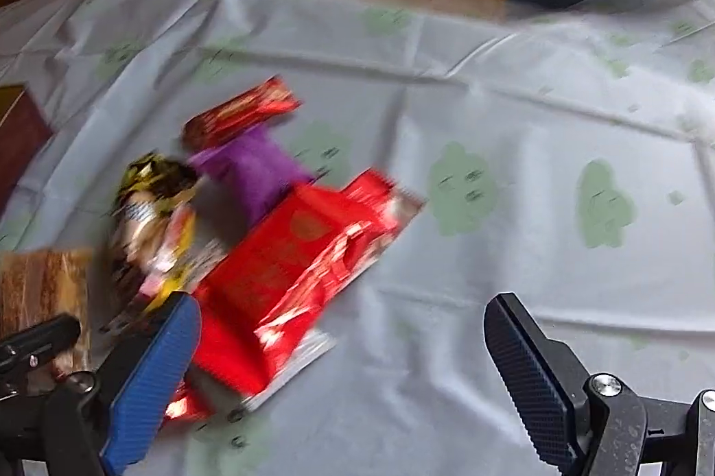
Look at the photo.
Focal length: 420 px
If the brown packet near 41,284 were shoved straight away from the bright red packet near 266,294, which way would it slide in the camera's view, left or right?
left
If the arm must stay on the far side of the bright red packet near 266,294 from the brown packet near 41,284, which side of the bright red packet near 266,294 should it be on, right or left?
right
